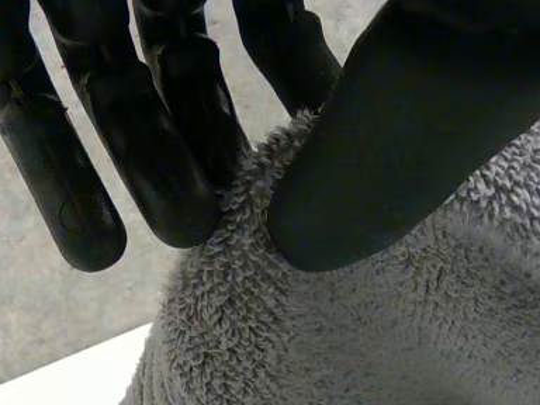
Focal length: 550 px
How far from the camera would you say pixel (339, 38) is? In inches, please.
About 29 inches.

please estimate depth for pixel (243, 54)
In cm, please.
About 69 centimetres.

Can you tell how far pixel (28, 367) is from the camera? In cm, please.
About 62 centimetres.

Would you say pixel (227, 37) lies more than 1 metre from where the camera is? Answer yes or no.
No.

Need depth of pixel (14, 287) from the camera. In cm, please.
About 61 centimetres.

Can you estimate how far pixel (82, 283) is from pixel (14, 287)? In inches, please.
About 3 inches.

